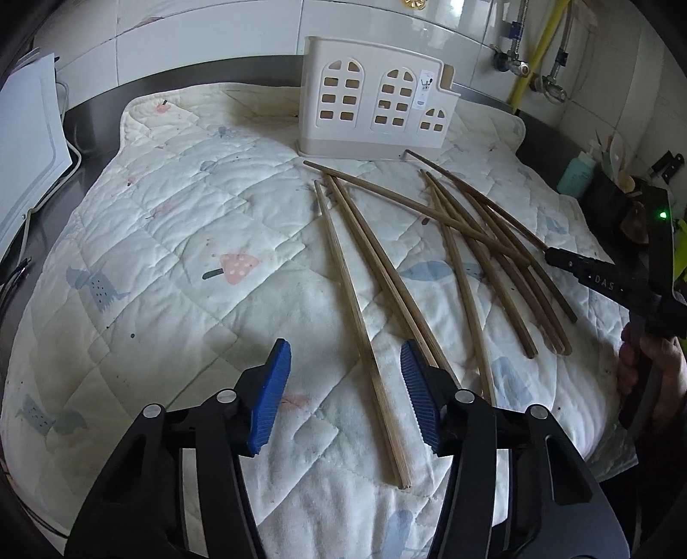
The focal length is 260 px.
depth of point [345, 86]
Around 22.1 centimetres.
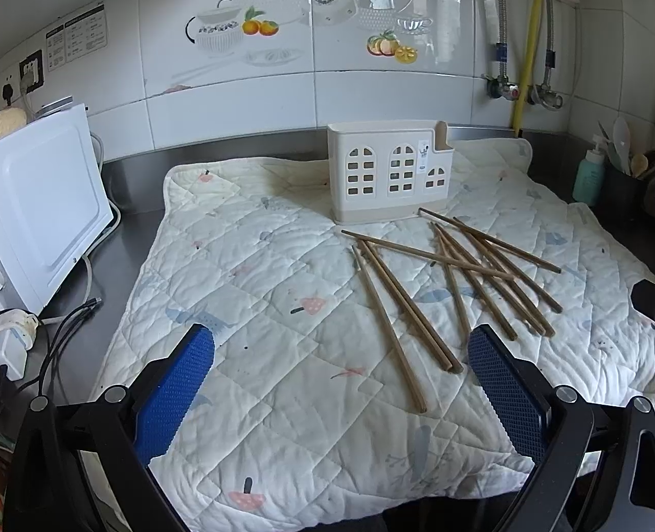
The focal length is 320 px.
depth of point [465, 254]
Around 38.5 centimetres.
